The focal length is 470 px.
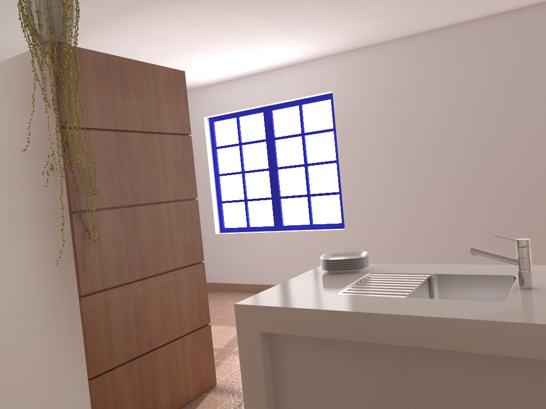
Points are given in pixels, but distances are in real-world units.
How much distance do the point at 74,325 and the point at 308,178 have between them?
10.9ft

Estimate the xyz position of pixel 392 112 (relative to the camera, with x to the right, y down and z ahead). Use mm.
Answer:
(1149, -888, 4539)

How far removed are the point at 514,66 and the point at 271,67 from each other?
234 cm

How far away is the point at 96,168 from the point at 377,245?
312 centimetres

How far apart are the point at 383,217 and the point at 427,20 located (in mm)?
1824

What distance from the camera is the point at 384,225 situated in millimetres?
4680

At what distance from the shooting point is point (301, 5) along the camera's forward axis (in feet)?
11.1

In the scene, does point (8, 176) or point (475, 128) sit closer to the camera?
point (8, 176)

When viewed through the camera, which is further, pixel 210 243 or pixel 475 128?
pixel 210 243

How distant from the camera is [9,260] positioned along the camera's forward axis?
2533mm

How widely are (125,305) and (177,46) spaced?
96.9 inches

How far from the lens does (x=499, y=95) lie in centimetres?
405

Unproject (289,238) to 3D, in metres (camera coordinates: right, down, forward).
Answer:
(0.18, 0.38, 5.26)

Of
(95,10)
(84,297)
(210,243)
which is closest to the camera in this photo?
(84,297)

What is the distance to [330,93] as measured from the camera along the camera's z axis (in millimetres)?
4959

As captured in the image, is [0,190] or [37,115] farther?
[0,190]

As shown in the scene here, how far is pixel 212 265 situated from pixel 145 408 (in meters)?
3.38

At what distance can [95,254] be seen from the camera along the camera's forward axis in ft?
7.60

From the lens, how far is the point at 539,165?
3932 mm

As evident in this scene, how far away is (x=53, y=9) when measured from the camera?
216 centimetres

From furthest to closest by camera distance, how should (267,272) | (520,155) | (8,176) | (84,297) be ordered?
1. (267,272)
2. (520,155)
3. (8,176)
4. (84,297)

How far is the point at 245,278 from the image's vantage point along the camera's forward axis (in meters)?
5.63

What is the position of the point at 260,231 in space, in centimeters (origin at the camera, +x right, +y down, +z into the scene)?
(-15, 32, 558)
